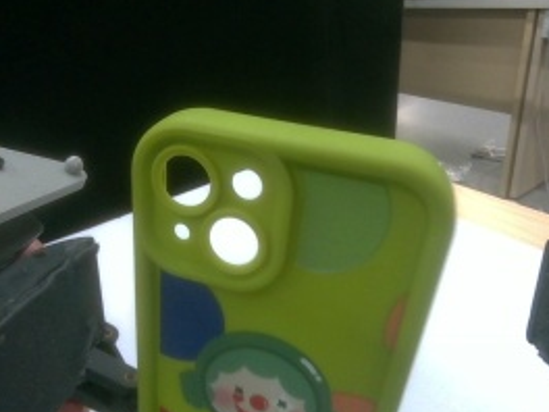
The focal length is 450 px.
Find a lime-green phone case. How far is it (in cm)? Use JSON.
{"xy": [290, 263], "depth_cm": 11.0}
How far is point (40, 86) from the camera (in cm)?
78.6
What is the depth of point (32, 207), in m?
0.133
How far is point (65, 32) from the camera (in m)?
0.807
